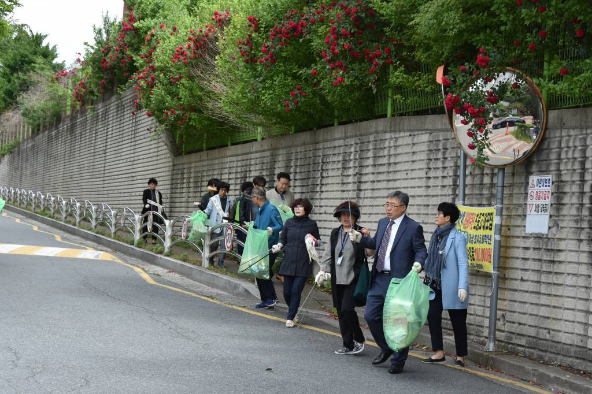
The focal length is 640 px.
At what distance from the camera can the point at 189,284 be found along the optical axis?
11906 millimetres

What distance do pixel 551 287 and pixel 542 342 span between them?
2.14ft

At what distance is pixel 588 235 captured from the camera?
283 inches

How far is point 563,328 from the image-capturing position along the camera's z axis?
729cm

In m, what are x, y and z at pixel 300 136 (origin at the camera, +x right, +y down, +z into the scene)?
(0.10, -1.33, 14.09)

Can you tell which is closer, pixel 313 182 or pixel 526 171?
pixel 526 171

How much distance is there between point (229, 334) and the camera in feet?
25.4

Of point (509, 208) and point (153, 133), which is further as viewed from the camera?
point (153, 133)

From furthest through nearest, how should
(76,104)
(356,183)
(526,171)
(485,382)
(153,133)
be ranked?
(76,104)
(153,133)
(356,183)
(526,171)
(485,382)

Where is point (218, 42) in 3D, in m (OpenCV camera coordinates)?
(-1.95, -3.88, 16.08)

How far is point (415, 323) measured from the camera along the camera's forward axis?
6.31 meters

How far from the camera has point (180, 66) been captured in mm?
18266

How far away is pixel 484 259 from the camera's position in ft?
26.9

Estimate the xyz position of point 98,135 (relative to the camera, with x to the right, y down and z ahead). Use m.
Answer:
(-8.85, -2.76, 28.69)

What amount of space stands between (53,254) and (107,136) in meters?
13.8

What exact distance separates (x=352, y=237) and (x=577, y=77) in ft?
10.1

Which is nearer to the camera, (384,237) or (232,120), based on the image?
(384,237)

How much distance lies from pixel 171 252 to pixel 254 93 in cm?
434

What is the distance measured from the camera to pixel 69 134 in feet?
110

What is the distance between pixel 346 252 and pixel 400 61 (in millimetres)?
5220

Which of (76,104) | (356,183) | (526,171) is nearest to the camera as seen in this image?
(526,171)

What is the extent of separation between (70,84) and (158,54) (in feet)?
57.5

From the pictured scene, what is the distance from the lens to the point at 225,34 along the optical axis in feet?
51.1
